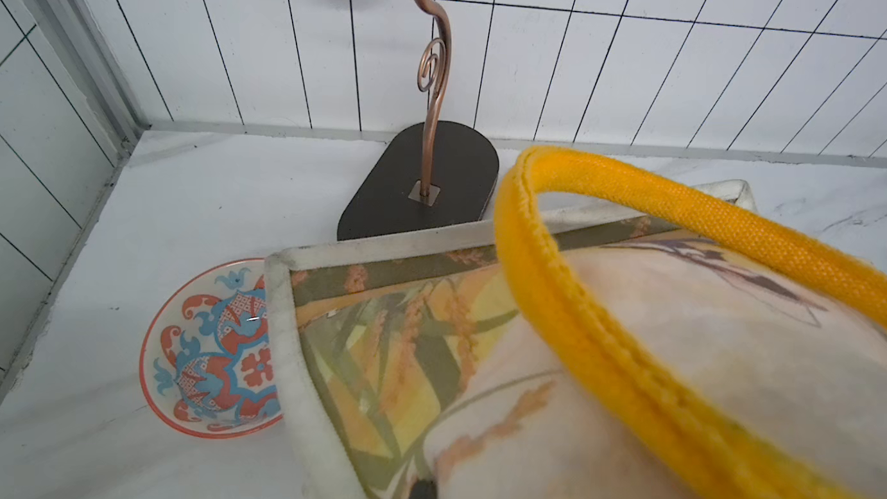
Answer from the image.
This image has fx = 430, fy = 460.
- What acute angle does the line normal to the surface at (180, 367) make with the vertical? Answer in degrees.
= 53
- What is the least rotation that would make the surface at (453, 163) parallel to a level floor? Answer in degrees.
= 0
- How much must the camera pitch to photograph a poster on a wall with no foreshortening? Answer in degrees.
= 52
